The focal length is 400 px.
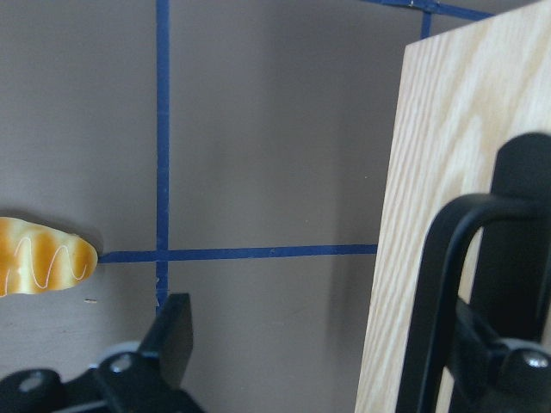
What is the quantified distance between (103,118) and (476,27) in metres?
0.242

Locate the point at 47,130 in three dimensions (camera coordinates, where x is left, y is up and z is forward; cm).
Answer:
(16.2, 5.2, 27.7)

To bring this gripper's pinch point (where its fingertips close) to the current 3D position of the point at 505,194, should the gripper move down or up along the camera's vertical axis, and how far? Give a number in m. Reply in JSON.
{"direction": "up", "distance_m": 0.042}

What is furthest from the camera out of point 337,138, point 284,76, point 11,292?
point 337,138

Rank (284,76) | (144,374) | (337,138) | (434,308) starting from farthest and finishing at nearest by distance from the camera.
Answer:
(337,138)
(284,76)
(434,308)
(144,374)

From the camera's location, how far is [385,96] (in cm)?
34.6

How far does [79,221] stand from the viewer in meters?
0.293

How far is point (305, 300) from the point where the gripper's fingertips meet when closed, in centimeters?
20.8

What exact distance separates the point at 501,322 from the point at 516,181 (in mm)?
46

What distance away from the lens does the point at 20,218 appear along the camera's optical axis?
0.922ft

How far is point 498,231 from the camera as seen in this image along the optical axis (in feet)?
0.436

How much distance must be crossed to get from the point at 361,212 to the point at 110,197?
20.8 centimetres

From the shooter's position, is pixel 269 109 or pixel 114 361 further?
pixel 269 109

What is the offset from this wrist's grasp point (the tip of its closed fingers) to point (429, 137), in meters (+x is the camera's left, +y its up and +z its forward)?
(-0.050, 0.067, 0.011)

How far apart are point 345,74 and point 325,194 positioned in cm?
10.1

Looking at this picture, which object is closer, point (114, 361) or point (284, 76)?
point (114, 361)

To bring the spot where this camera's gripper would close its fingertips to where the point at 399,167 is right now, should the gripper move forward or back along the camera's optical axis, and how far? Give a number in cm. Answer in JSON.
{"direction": "forward", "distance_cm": 3.0}

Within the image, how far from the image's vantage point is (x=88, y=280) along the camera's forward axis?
11.93 inches

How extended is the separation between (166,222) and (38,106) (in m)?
0.118

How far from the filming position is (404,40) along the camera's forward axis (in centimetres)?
34.2

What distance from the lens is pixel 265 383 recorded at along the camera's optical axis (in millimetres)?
365

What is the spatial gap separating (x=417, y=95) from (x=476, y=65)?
0.104 feet

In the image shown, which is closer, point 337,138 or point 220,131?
point 220,131

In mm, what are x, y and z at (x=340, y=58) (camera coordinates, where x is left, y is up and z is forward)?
(-47, 120, 329)

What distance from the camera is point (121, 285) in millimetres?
311

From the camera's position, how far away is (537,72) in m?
0.126

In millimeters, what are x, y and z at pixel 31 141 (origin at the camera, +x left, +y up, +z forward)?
(172, 44, 275)
